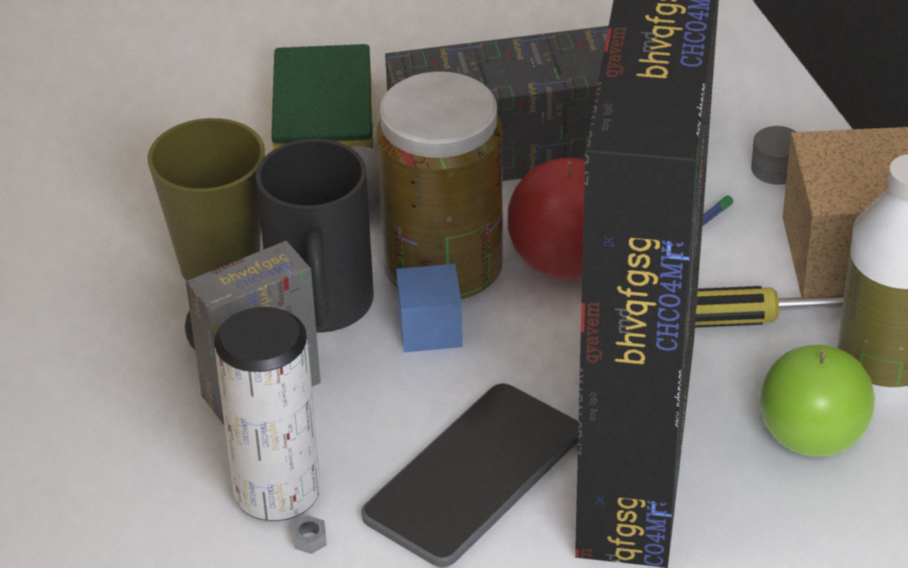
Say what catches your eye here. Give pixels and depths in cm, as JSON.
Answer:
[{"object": "jar", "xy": [441, 178], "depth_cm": 138.5}, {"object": "nut", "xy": [308, 527], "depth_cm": 131.2}]

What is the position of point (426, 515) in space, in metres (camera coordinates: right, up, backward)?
(-0.016, -0.139, -1.312)

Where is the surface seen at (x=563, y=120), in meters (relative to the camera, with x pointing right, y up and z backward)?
(0.076, 0.114, -1.529)

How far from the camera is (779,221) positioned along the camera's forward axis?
1518 millimetres

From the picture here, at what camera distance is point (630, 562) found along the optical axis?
1.29 metres

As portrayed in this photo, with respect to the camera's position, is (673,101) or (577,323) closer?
(673,101)

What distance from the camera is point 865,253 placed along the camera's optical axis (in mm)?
1320

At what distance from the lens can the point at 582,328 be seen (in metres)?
1.17

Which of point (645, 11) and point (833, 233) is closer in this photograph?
point (645, 11)

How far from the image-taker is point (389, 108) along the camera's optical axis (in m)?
1.39

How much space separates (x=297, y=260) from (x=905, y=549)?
0.41 meters

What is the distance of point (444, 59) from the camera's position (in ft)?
5.05

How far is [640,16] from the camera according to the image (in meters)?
1.17

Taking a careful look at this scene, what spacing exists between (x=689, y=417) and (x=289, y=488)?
0.26 meters

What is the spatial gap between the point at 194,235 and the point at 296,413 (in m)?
0.22

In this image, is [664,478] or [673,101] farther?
[664,478]

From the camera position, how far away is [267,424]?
1.26 metres

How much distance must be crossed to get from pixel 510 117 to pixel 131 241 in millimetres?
276
